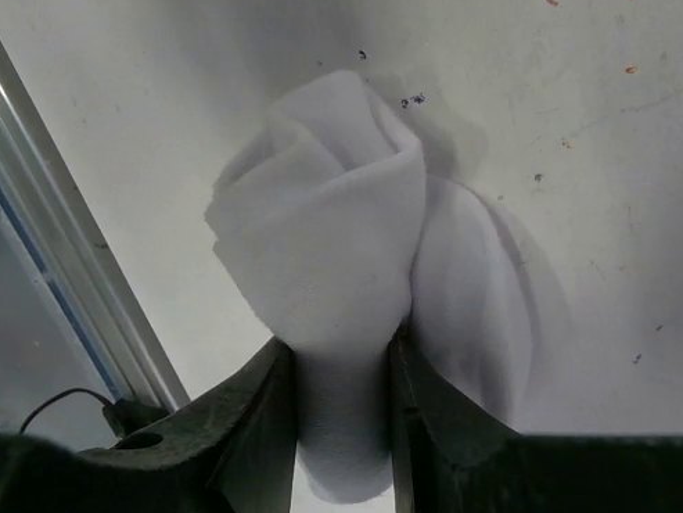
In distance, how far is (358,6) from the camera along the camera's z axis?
0.12 m

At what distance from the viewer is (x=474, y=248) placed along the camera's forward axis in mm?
122

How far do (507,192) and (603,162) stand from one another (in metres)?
0.02

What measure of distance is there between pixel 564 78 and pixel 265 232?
66mm

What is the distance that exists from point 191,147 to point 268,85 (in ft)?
0.15

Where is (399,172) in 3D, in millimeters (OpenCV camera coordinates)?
(12, -17, 111)

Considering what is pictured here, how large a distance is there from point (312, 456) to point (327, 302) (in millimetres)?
44

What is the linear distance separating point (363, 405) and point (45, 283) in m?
0.25

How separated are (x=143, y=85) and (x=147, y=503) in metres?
0.16

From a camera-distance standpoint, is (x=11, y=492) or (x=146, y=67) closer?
(x=11, y=492)

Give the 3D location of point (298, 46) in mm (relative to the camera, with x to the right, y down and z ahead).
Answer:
(-11, -52, 137)

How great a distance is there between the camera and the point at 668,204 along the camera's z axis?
0.331ft

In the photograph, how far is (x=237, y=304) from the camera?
20.9 centimetres

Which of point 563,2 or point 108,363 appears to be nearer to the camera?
point 563,2

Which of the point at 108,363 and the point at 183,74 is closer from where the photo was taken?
the point at 183,74

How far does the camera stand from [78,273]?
28.6 centimetres

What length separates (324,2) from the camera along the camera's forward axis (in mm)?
127

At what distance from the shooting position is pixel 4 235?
0.32m

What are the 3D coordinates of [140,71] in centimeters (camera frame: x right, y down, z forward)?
(-6.5, -6.0, 18.0)

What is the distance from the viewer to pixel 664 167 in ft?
0.32

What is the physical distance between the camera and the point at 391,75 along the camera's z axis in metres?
0.12

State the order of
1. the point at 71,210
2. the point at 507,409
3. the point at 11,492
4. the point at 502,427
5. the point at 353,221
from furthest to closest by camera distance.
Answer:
the point at 71,210
the point at 507,409
the point at 353,221
the point at 502,427
the point at 11,492

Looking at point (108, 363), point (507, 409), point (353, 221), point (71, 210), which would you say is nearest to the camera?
point (353, 221)
